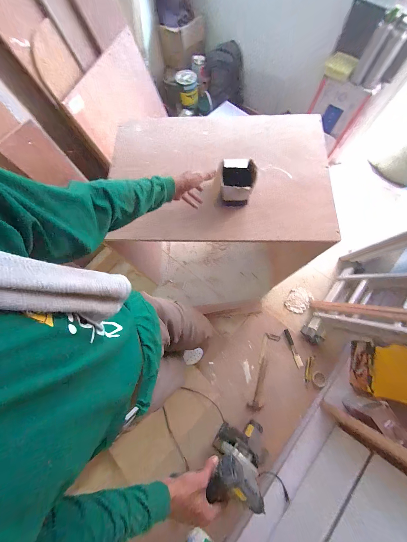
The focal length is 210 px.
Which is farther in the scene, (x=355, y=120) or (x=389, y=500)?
(x=355, y=120)

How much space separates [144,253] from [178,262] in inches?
15.19

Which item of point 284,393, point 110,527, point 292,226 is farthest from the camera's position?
point 284,393

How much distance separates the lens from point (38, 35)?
0.896 metres

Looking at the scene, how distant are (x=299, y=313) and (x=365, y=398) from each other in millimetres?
550

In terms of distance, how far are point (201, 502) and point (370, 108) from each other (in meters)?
2.103

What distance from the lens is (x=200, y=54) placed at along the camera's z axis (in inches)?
67.45

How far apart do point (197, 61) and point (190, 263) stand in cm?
170.0

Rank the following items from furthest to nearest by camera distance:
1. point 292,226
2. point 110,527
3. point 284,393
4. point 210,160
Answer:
point 284,393, point 210,160, point 292,226, point 110,527

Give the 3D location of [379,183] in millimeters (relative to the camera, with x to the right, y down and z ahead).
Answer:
(1445, -724, 1707)

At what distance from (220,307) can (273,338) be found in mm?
415

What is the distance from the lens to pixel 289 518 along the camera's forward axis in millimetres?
985

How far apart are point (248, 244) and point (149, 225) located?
35.45 inches

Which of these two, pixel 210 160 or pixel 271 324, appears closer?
pixel 210 160

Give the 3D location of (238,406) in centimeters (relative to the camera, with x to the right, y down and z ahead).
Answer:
(21.7, 84.4, 129.4)

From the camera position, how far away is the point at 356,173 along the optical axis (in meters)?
1.788

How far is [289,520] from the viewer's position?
3.218 feet

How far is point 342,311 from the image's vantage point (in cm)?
125.0

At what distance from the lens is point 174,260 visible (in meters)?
1.630

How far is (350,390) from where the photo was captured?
119.4 centimetres

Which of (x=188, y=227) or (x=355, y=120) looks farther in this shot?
(x=355, y=120)

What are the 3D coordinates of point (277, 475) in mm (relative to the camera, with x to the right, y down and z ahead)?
(399, 1095, 1111)

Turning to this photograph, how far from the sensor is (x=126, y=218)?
481 mm
